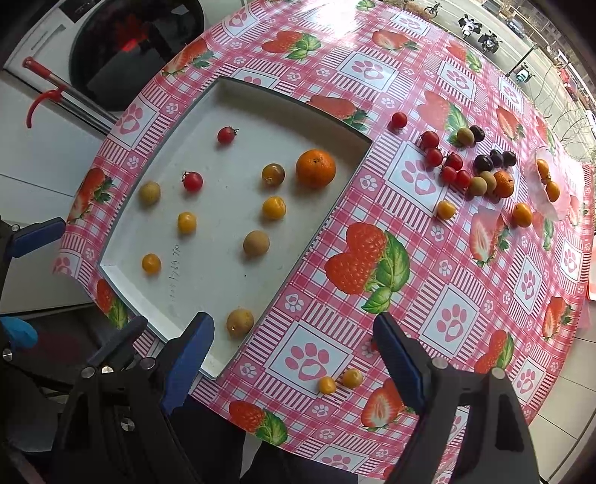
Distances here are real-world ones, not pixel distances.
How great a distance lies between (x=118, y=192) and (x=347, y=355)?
14.16 inches

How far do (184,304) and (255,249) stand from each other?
10.9cm

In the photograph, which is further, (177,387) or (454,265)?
(454,265)

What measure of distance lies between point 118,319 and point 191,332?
0.253m

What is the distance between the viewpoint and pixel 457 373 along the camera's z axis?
0.060 metres

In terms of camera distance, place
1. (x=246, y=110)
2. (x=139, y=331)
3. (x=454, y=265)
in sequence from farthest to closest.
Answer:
(x=246, y=110)
(x=454, y=265)
(x=139, y=331)

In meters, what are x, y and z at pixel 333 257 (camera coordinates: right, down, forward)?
(0.036, 0.016, 0.234)

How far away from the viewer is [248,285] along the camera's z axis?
0.231 m

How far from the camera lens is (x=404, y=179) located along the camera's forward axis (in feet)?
0.783

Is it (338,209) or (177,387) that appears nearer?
(177,387)

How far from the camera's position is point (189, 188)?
0.229 m

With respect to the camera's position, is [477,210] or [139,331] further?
[477,210]

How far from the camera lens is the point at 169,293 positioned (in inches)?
9.18

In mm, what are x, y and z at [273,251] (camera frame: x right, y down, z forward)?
(-24, 9, 233)

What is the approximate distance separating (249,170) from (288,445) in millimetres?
338

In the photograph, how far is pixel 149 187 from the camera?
22.9cm

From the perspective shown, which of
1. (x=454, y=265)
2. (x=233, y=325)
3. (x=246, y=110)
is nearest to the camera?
(x=233, y=325)

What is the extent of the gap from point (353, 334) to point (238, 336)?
123 mm

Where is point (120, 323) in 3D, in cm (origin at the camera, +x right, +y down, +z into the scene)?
(-24.0, 10.7, 23.2)

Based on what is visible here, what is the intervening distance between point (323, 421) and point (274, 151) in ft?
1.048

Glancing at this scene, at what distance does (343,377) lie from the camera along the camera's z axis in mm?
212

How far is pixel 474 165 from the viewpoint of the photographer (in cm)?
23.6

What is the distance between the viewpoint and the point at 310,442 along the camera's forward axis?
20.9 cm
